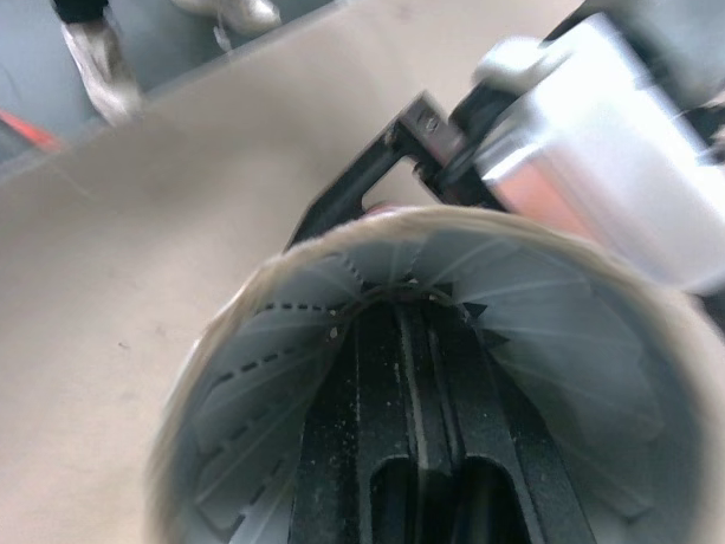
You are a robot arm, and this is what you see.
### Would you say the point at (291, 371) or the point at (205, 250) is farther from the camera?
The point at (205, 250)

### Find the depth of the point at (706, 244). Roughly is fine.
Approximately 0.07 meters

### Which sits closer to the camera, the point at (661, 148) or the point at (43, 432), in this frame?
The point at (661, 148)

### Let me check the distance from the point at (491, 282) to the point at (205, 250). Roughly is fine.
Approximately 0.14 meters

